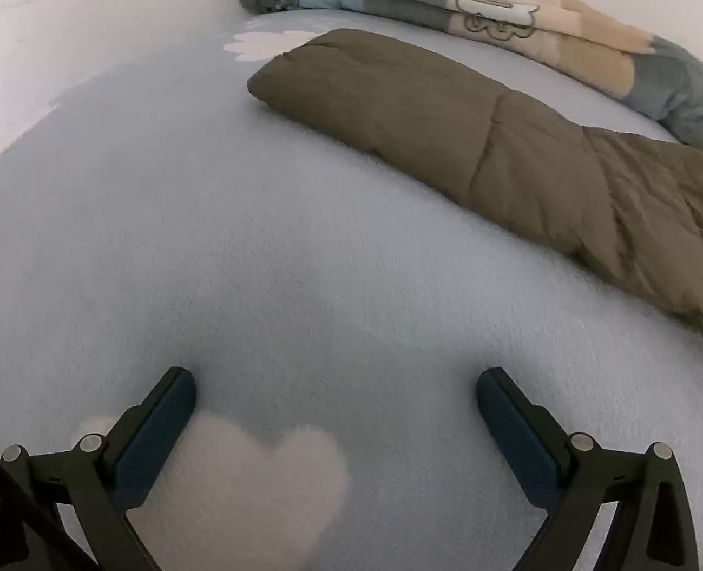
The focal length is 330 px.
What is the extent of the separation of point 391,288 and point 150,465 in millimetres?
95

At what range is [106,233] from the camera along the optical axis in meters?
0.128

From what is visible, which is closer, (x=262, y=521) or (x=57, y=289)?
(x=262, y=521)

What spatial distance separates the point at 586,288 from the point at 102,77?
20.48 inches

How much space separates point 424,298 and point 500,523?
8.1 cm

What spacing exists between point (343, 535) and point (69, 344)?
12.1 cm

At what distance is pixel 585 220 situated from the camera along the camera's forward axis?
4.76 inches

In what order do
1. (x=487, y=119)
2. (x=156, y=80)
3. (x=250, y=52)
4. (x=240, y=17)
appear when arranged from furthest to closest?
(x=240, y=17) > (x=250, y=52) > (x=156, y=80) > (x=487, y=119)

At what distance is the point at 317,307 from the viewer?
0.112 m

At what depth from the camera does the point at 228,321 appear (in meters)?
0.108

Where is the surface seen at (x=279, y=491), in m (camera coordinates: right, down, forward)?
(-0.019, 0.058, 0.079)

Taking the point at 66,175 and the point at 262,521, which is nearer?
the point at 262,521

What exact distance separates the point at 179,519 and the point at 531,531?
0.345ft

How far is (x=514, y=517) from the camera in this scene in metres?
0.074

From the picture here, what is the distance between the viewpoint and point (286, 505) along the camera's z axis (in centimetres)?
7.7

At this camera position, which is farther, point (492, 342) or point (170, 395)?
point (492, 342)

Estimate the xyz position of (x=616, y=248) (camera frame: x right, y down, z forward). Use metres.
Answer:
(0.117, -0.015, 0.113)

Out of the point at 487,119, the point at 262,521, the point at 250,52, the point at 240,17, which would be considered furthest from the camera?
the point at 240,17

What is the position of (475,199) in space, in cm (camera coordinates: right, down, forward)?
(5.6, -3.8, 13.8)

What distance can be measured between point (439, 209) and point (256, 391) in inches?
4.13

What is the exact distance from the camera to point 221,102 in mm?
199

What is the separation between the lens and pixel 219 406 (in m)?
0.092

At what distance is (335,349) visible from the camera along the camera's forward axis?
4.10 inches
